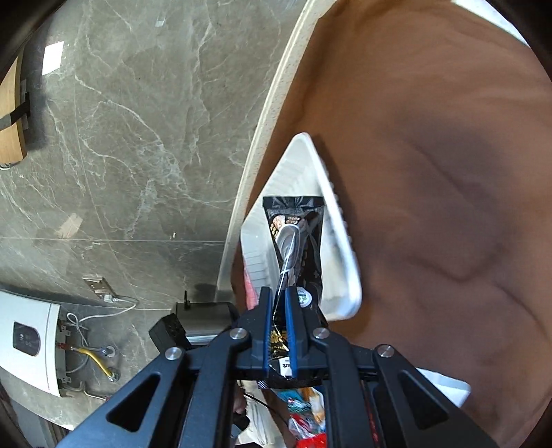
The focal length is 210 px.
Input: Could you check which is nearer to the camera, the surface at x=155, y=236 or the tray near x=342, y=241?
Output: the tray near x=342, y=241
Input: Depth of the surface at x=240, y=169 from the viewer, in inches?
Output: approx. 13.6 in
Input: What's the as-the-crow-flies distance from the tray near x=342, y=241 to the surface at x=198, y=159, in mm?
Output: approx. 262 mm
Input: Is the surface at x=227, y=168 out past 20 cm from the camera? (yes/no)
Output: yes
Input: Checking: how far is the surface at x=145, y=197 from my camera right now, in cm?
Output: approx. 33.1 cm
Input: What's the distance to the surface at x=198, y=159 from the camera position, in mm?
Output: approx. 307 mm
